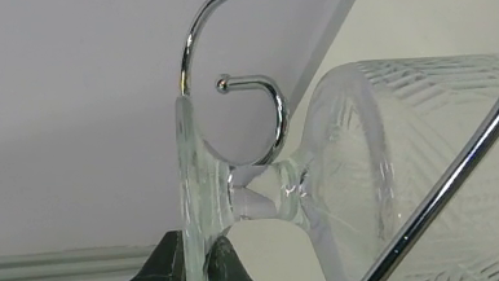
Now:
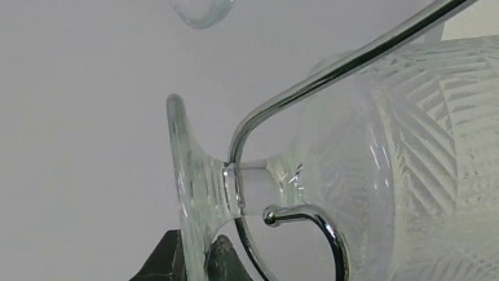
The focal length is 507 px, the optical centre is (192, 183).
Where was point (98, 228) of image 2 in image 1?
[24, 53]
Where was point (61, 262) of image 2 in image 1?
out of view
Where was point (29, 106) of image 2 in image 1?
out of view
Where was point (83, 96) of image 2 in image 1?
out of view
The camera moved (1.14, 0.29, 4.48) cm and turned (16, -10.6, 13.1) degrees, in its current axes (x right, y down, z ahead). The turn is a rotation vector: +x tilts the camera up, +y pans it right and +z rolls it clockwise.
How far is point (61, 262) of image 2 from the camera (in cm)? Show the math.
In image 1: out of view, so can't triangulate
Estimated depth ≈ 48.6 cm
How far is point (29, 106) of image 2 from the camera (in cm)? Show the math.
In image 1: out of view, so can't triangulate
Estimated depth ≈ 41.7 cm
